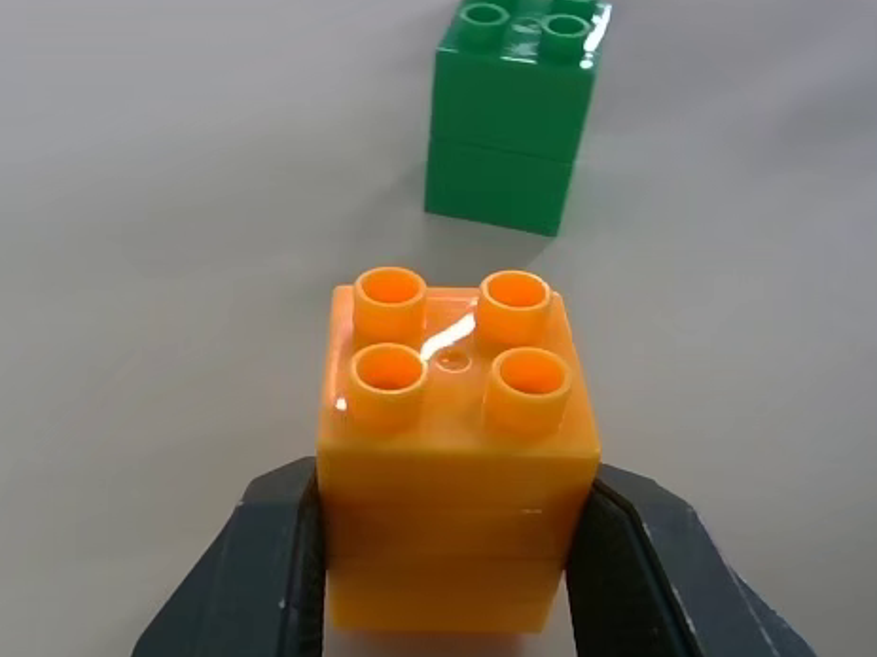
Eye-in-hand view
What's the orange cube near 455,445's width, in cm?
Approx. 3.1cm.
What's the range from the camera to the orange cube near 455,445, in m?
Approx. 0.085m.
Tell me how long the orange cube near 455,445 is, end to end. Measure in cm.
Approx. 4.7cm.
